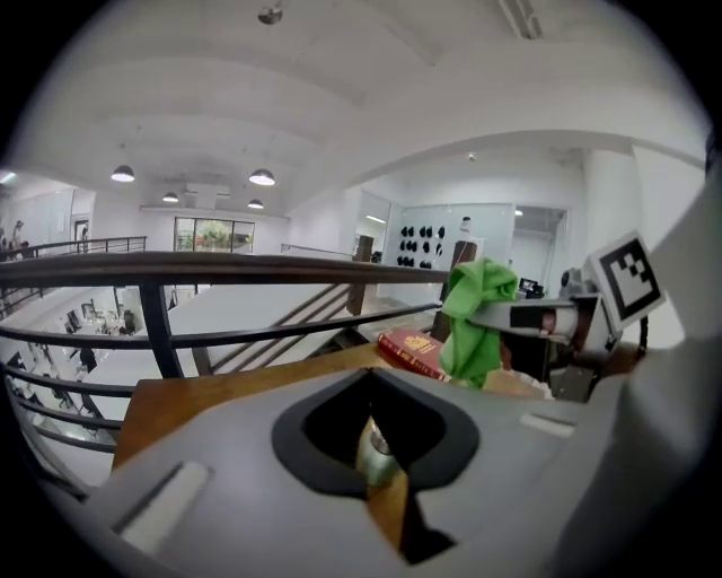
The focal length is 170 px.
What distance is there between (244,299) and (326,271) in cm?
158.1

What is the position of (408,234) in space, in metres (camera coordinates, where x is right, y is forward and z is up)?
(1.072, 3.844, 1.252)

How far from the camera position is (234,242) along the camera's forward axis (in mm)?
4925

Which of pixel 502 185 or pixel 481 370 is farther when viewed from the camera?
pixel 502 185

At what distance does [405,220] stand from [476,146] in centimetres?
289.6

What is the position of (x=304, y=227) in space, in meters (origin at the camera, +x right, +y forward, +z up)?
(-1.589, 4.242, 1.589)

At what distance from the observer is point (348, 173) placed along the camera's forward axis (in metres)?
2.333

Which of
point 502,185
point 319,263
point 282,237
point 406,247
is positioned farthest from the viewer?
point 282,237

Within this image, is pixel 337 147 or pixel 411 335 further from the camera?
pixel 337 147

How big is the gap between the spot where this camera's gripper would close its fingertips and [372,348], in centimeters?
50.0

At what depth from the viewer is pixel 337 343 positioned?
2.079m

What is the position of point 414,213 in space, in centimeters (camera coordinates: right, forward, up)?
(118.7, 368.5, 170.7)

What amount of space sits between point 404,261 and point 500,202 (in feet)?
7.698

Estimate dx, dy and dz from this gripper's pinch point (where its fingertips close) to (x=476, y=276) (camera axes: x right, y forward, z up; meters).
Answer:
(0.089, 0.020, 0.063)

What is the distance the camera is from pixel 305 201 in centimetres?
387.3

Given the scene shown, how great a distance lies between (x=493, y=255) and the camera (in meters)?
2.484

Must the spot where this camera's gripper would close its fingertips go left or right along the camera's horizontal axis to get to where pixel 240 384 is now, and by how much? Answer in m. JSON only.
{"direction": "left", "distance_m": 0.292}

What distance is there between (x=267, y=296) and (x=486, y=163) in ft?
13.403

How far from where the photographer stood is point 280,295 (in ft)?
5.932

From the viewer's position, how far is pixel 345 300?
235.1 centimetres

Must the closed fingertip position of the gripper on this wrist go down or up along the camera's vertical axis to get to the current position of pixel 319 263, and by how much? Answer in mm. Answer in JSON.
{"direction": "up", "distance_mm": 123}

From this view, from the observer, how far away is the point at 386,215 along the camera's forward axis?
12.077ft

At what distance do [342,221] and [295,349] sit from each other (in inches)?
88.56

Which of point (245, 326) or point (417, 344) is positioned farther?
point (245, 326)

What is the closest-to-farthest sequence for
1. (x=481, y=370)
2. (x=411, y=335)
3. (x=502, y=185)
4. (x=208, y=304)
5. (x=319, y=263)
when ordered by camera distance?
(x=481, y=370)
(x=319, y=263)
(x=411, y=335)
(x=208, y=304)
(x=502, y=185)

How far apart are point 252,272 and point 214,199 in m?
6.166

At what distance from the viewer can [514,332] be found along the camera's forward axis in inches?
4.65
